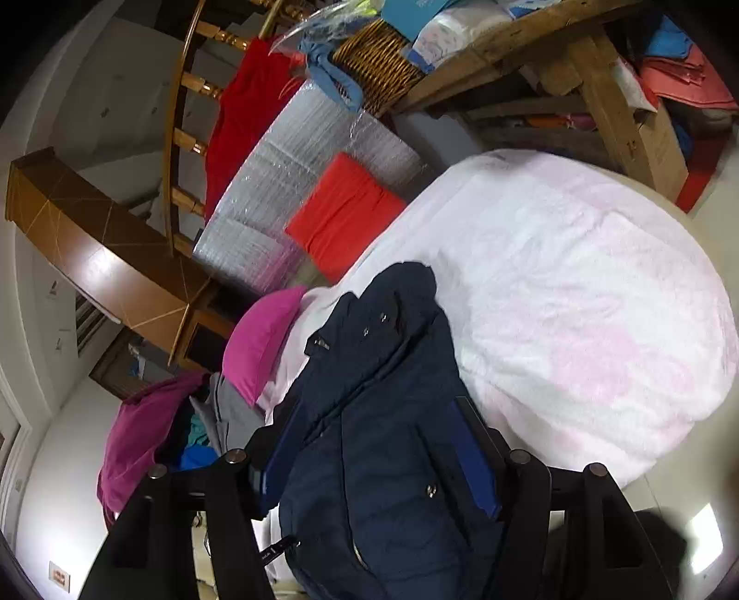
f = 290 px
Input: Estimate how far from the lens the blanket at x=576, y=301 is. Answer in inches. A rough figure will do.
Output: 10 inches.
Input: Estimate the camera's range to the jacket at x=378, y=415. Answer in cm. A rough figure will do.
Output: 39 centimeters.
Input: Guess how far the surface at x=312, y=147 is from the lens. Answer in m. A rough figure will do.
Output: 0.93 meters.
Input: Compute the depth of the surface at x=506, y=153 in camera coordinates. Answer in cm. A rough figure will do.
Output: 53 centimeters.
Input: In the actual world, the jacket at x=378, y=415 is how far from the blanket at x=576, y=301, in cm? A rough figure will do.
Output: 30 centimeters.
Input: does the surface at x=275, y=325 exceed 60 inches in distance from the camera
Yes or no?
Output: No.
